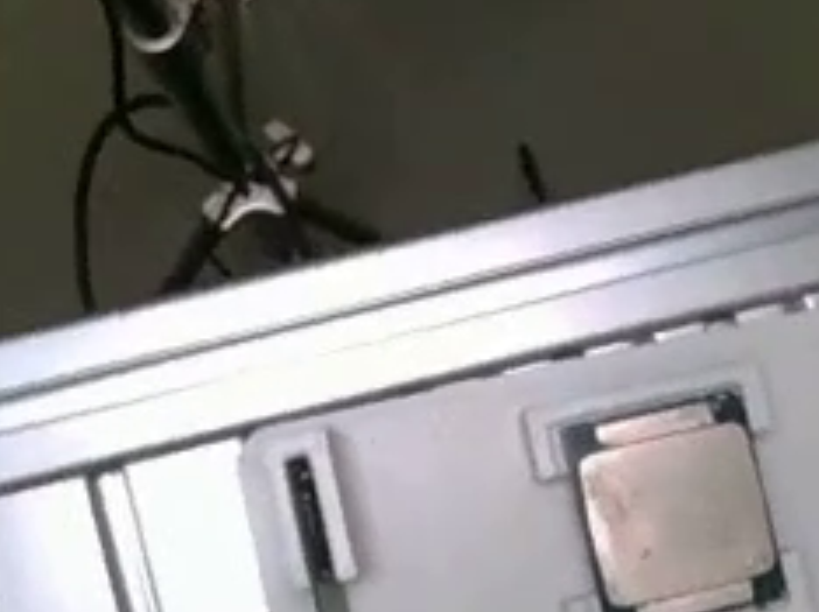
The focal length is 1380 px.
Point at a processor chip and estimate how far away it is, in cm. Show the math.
Location: (666, 477)
Endpoints: (591, 533), (765, 494)
Size in the image = √((765 - 591)² + (533 - 494)²) = 178 px
True size ≈ 4.3 cm
Depth = focal length × true size / size in the image = 1380 × 4.3 / 178 = 33.3 cm
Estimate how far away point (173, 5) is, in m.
0.52
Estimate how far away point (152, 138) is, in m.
1.18
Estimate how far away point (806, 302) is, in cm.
35.4
